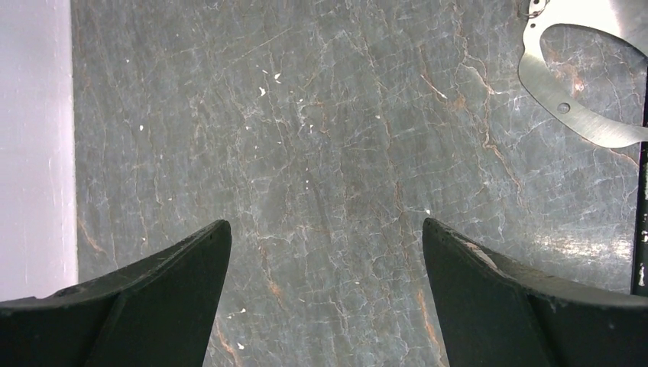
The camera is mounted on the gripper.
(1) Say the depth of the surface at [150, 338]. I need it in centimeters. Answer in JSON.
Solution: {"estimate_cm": 8.3}
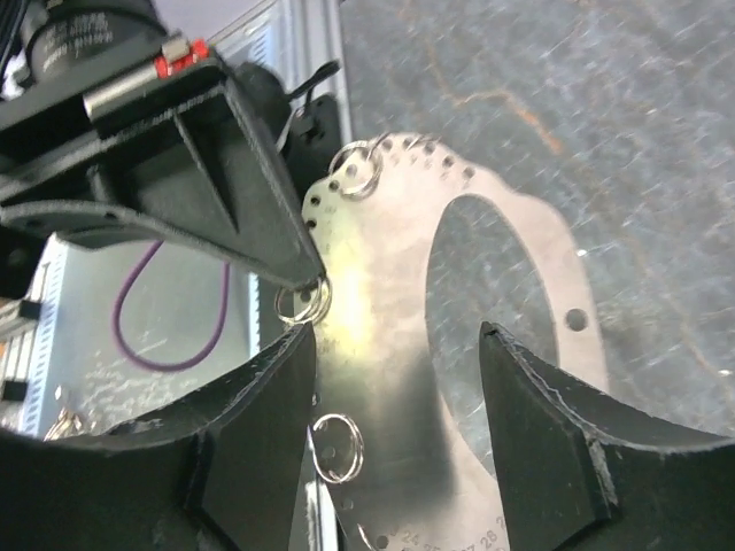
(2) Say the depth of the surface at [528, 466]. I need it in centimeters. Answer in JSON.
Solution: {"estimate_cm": 9.1}
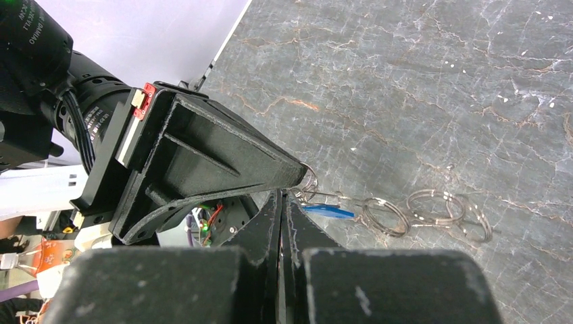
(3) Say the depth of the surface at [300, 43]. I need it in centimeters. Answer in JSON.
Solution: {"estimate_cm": 44.0}
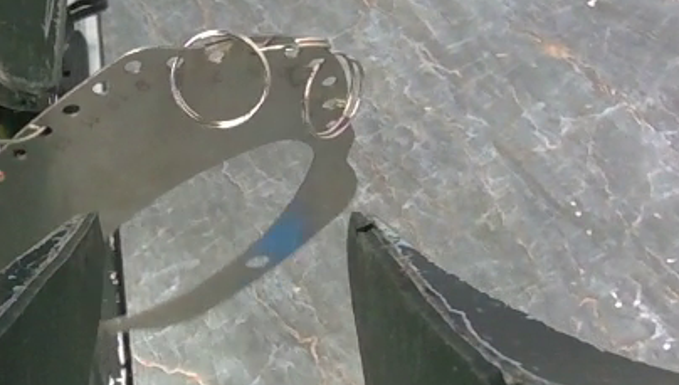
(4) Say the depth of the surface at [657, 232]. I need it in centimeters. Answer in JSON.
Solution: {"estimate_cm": 46.9}
